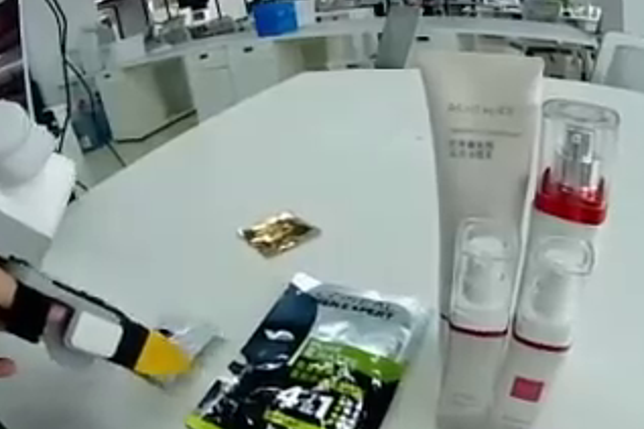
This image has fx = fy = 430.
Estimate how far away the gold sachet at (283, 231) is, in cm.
43.7
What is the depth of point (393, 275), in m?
0.34
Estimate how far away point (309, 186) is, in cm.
51.1
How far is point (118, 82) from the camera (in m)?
3.25
